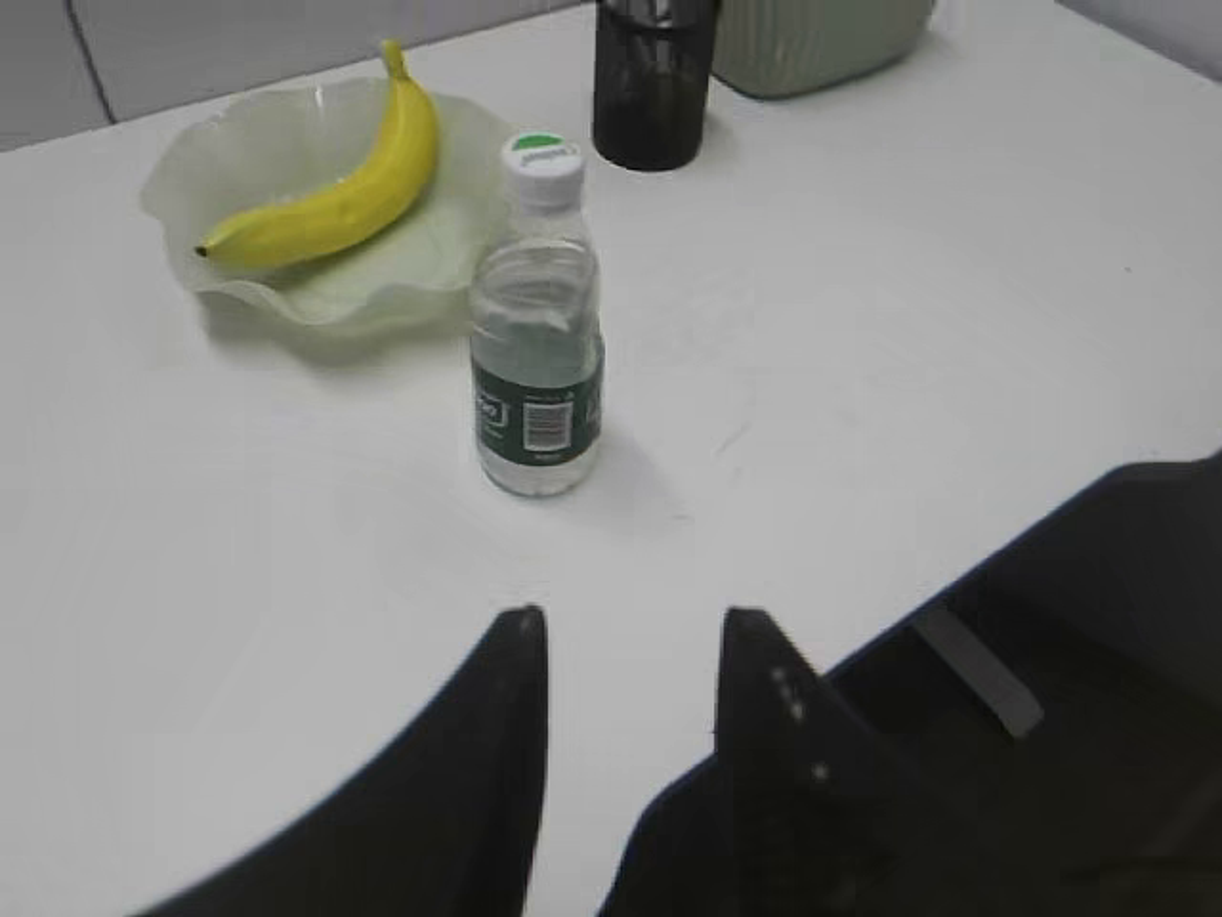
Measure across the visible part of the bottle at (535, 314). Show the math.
True span ≈ 4.9 cm
Edge pixels: (474, 314), (596, 314)
Apparent span = 596 − 474 = 122 px
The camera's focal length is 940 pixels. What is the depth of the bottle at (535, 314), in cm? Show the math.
Depth = focal length × true span ÷ apparent span = 940 × 4.9 ÷ 122 = 37.8 cm
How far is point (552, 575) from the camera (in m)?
0.418
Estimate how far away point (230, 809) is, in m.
0.343
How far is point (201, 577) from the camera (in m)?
0.407
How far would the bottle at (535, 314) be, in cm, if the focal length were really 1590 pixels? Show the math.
Depth = focal length × true span ÷ apparent span = 1590 × 4.9 ÷ 122 = 63.9 cm
